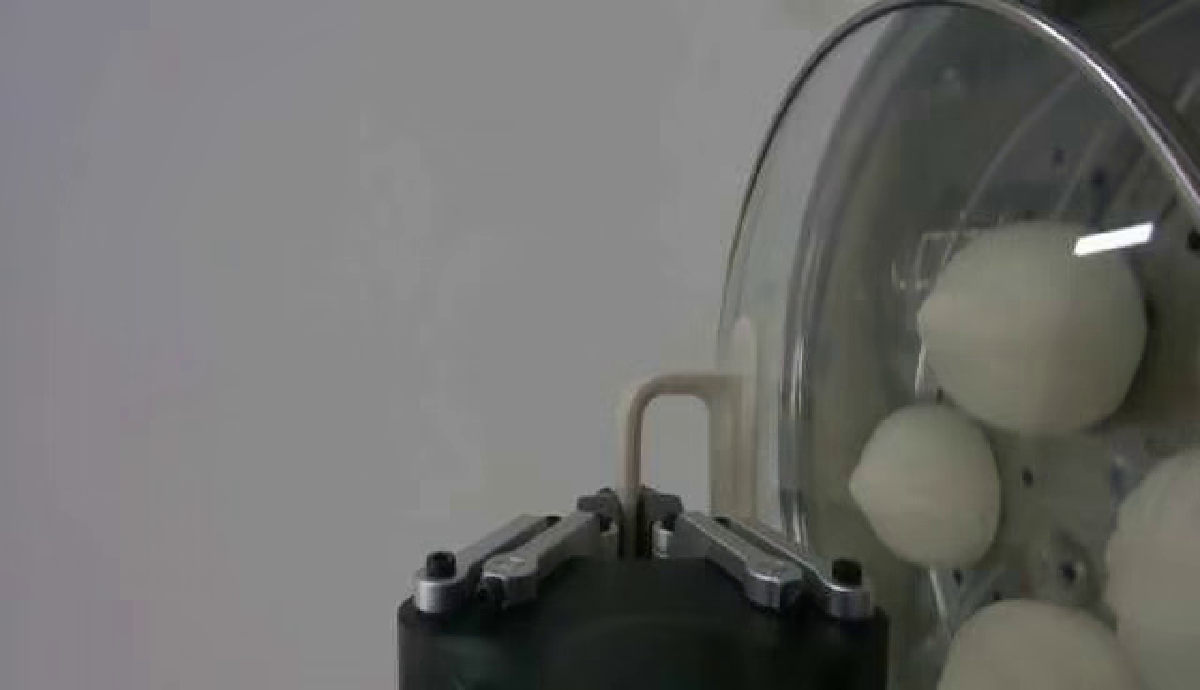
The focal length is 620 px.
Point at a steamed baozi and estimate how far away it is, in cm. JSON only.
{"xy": [1028, 327], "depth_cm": 20.2}
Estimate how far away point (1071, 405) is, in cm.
20.4
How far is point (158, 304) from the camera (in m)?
0.501
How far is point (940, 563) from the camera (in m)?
0.276
